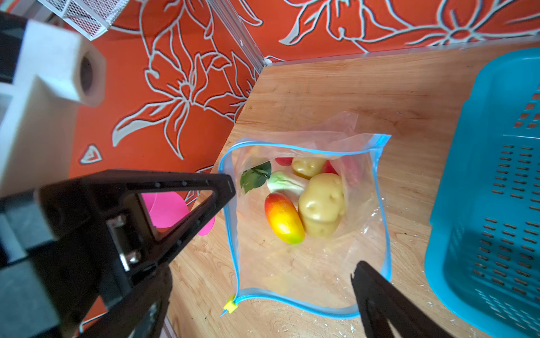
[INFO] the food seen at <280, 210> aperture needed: 4.3 cm
